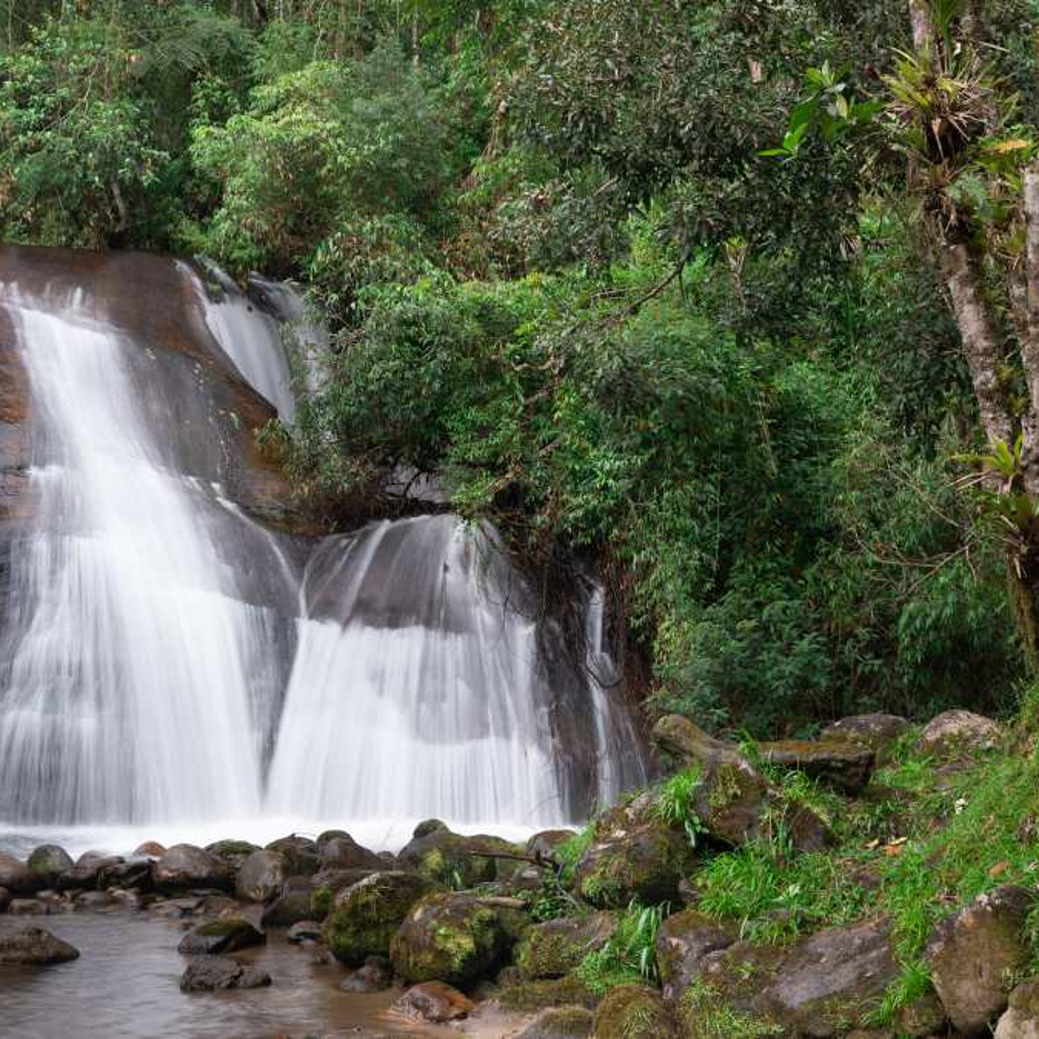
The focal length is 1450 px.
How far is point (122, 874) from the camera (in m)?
10.133
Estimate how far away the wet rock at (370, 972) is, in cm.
792.6
